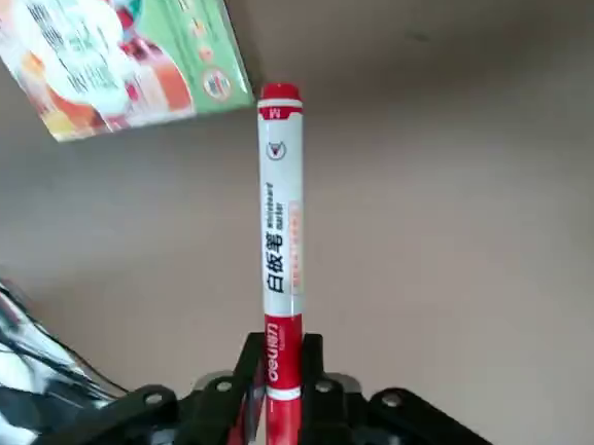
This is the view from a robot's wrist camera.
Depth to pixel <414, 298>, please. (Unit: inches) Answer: 20.0 in, roughly.
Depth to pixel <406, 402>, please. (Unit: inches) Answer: 3.9 in, roughly.
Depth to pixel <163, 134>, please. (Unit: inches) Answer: 17.3 in, roughly.
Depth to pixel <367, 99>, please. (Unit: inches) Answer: 14.8 in, roughly.
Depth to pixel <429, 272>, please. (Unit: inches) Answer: 18.9 in, roughly.
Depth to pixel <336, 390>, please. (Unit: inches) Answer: 4.2 in, roughly.
